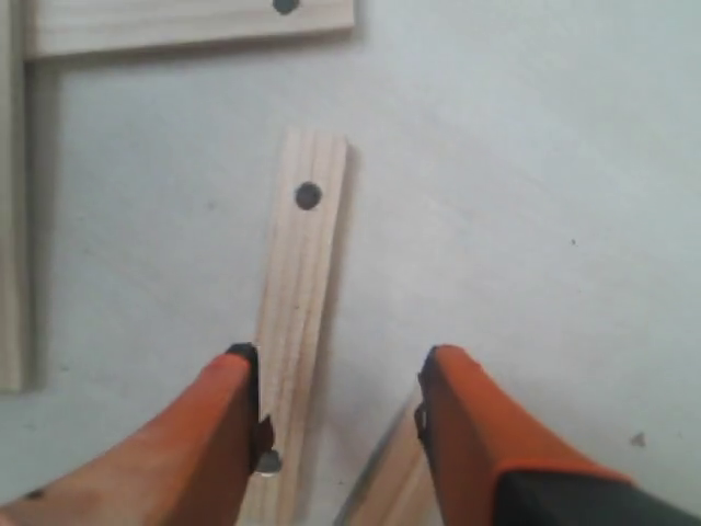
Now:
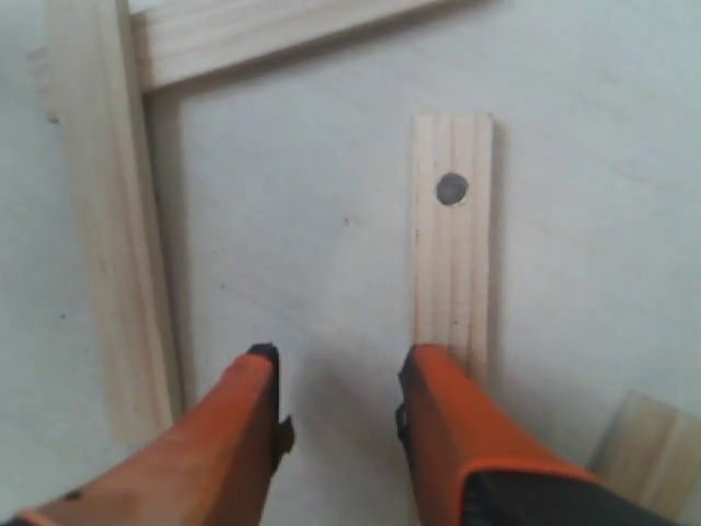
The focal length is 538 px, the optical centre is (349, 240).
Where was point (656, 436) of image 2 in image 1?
hidden
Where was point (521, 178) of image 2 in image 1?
[365, 194]
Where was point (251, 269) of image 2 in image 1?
[116, 240]
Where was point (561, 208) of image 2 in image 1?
[392, 223]
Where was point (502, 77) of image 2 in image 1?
[360, 108]
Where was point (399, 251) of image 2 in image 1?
[256, 241]
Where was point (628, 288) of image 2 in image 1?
[433, 293]
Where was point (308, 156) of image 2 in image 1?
[184, 145]
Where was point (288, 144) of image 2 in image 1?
[167, 131]
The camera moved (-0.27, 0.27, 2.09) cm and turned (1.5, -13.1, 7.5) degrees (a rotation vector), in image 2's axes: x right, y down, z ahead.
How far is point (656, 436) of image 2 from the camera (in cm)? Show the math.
Match in image 1: hidden, so can't triangulate
Depth ~ 12.4 cm
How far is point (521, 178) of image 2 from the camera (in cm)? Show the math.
Match in image 1: (365, 194)
Lens distortion: small
Corrected for the turn = (365, 194) rotated by (-1.5, 13.1, -7.5) degrees = (485, 197)
Shift in x = 485 - 521 = -36 px
Pixels from centre = 485 - 349 = 136 px
Depth = (focal length * move right - pixels from centre * move ahead) / shift = (538 * (-0.27) - 136 * 2.09) / (-36) = (-145.26 - 284.24) / (-36) = -429.5 / (-36) = 11.9 cm
